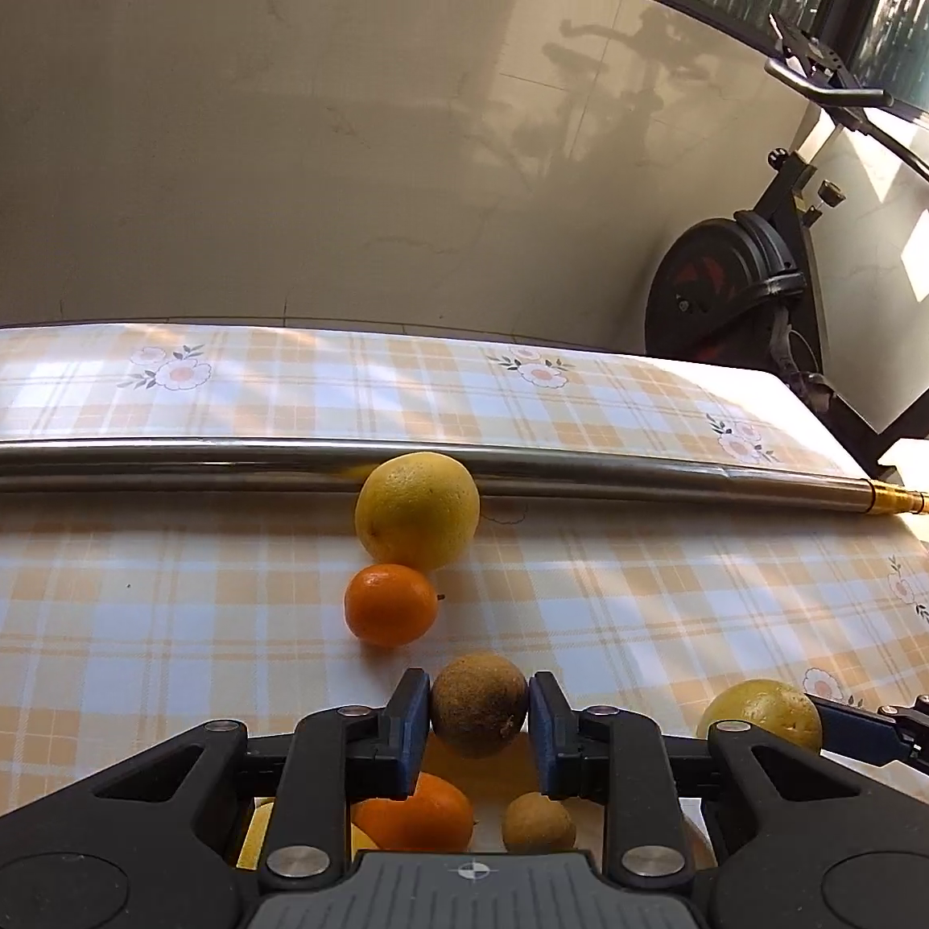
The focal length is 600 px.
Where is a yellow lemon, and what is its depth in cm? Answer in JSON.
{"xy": [416, 508], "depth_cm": 26.0}
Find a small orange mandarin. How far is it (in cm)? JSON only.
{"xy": [390, 602], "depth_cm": 24.4}
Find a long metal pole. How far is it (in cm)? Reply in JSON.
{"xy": [255, 464], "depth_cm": 28.9}
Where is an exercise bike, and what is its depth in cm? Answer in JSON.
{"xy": [734, 297], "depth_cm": 109.5}
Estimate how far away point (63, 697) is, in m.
0.201
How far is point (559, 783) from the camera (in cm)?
10.0
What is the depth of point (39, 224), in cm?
97.9
